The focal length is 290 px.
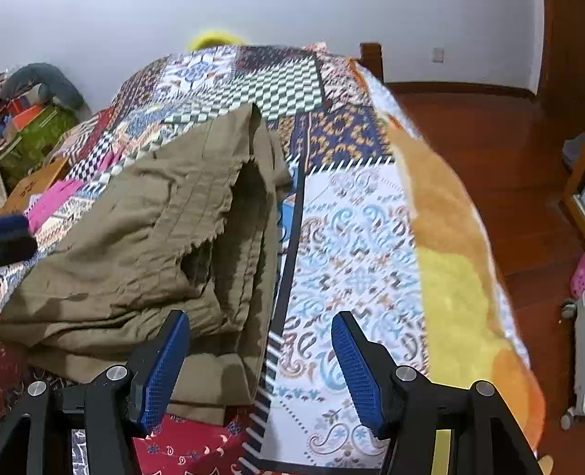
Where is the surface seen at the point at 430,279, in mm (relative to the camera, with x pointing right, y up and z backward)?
(109, -31, -205)

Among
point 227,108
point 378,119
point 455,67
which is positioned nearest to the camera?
point 378,119

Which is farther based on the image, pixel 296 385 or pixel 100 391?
pixel 296 385

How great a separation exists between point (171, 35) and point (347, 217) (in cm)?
151.4

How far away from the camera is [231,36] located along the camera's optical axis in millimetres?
1200

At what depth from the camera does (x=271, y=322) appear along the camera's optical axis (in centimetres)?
20.1

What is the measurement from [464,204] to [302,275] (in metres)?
0.203

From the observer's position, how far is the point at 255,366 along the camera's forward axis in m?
0.173

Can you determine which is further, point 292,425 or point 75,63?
point 75,63

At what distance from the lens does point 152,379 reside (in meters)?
0.068

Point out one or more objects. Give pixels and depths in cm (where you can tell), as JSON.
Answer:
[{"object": "pants", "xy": [155, 245]}, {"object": "bedspread", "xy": [354, 236], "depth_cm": 24.0}, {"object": "wooden floor", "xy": [498, 143]}]

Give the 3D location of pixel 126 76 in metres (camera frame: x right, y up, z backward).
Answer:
(-0.912, 0.942, -1.258)

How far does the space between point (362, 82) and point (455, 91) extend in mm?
1529

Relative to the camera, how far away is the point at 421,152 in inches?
11.98

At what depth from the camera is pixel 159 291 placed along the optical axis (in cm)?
14.5

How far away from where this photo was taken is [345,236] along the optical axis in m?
0.243

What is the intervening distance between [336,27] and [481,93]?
1075mm

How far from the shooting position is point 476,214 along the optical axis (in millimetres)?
282
